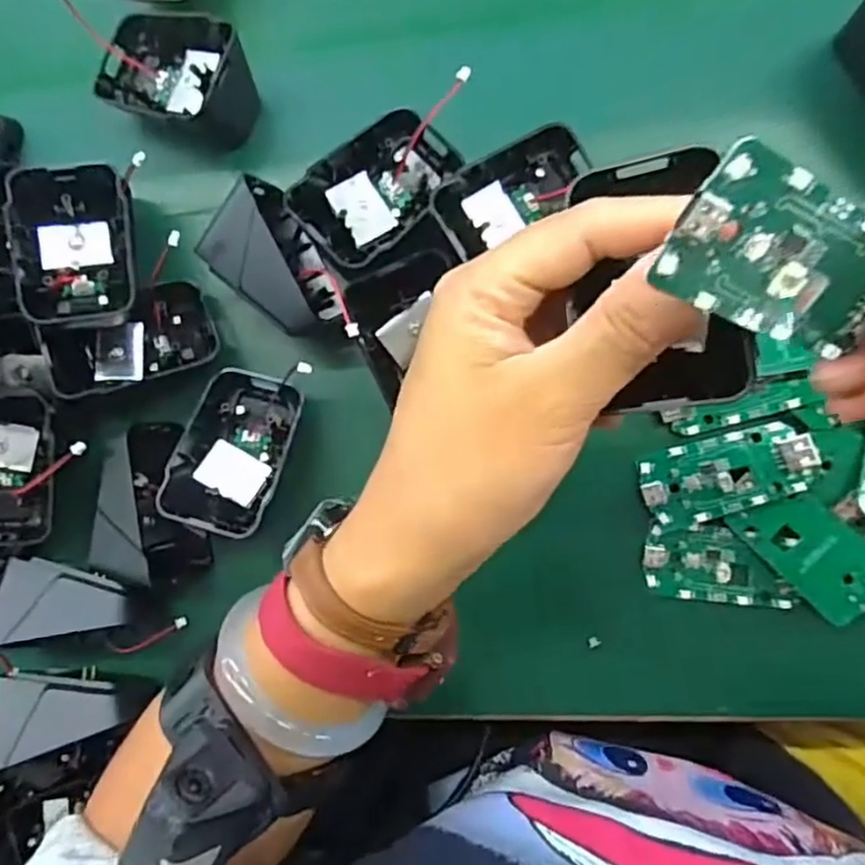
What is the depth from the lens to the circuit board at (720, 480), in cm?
27.1
